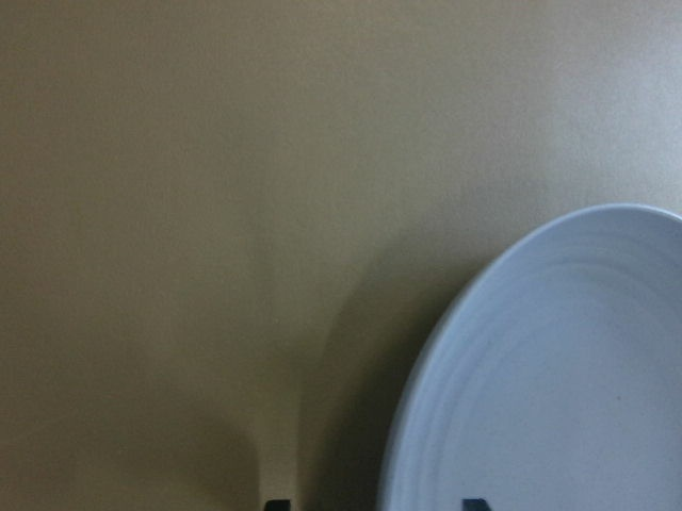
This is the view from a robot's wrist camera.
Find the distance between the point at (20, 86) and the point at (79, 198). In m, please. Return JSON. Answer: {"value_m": 0.036}
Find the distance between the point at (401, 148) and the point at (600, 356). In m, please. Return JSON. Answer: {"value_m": 0.126}
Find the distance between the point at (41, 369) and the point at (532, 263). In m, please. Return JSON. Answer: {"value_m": 0.170}
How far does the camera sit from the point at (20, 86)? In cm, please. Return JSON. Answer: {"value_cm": 14.5}
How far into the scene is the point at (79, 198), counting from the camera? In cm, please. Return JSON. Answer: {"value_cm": 14.8}
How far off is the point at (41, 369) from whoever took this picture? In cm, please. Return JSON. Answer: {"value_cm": 14.1}
